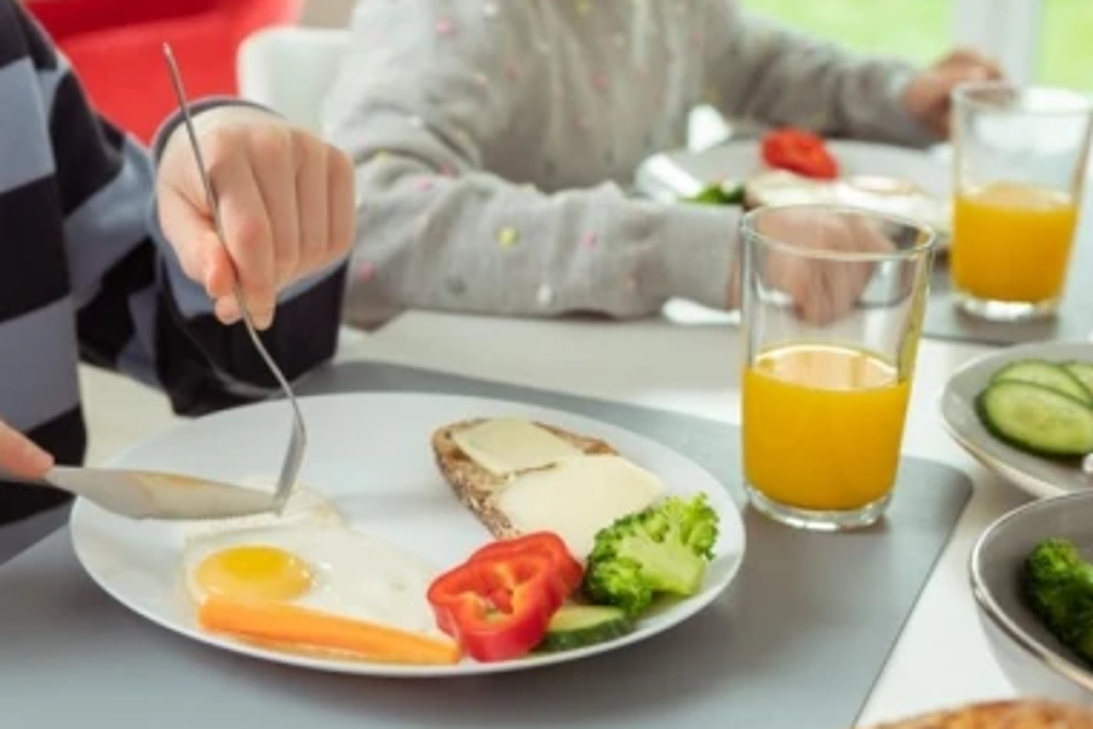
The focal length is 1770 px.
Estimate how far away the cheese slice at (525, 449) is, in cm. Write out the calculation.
Edges: (450, 430), (584, 452)
Physical size ≈ 7.1 cm
Size in the image = sqrt((584 - 450)^2 + (452 - 430)^2) = 136 px
Distance = focal length * physical size / size in the image = 1770 * 7.1 / 136 = 92.4 cm
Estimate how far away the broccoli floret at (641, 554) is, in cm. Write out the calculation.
Edges: (580, 591), (718, 523)
Physical size ≈ 6.8 cm
Size in the image = sqrt((718 - 580)^2 + (591 - 523)^2) = 154 px
Distance = focal length * physical size / size in the image = 1770 * 6.8 / 154 = 78.2 cm
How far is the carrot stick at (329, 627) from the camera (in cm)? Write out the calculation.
Edges: (197, 612), (461, 654)
Physical size ≈ 11.4 cm
Size in the image = sqrt((461 - 197)^2 + (654 - 612)^2) = 267 px
Distance = focal length * physical size / size in the image = 1770 * 11.4 / 267 = 75.6 cm
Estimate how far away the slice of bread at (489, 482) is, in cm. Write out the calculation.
Edges: (490, 532), (602, 440)
Physical size ≈ 7.4 cm
Size in the image = sqrt((602 - 490)^2 + (532 - 440)^2) = 145 px
Distance = focal length * physical size / size in the image = 1770 * 7.4 / 145 = 90.3 cm
